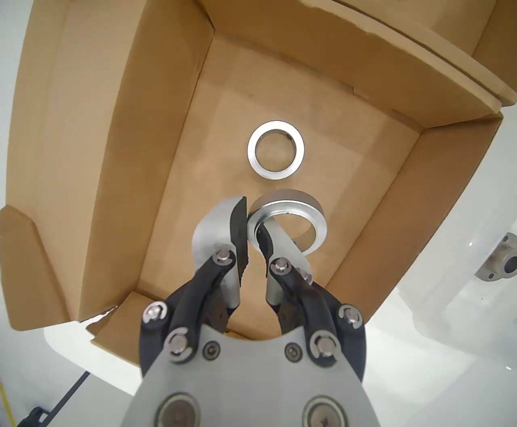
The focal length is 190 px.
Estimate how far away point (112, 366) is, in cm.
29.1
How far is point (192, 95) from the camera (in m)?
0.175
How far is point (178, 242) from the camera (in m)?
0.216
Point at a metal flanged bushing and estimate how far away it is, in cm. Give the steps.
Location: (277, 126)
Edges: (275, 120), (275, 179)
Size in pixels = 179 − 120 = 59 px
True size ≈ 4.9 cm
Distance = focal length × true size ÷ size in pixels = 190 × 4.9 ÷ 59 = 15.8 cm
